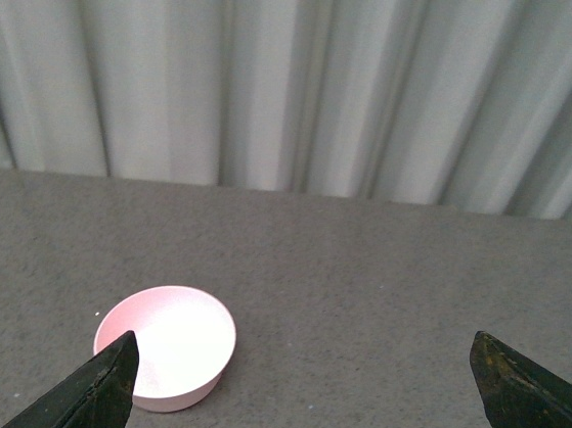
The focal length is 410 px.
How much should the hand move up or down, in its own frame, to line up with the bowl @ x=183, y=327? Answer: Move the gripper 8.3 in down.
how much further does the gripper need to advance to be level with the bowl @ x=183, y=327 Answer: Roughly 9.8 in.
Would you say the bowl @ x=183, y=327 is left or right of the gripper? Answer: I'm going with left.
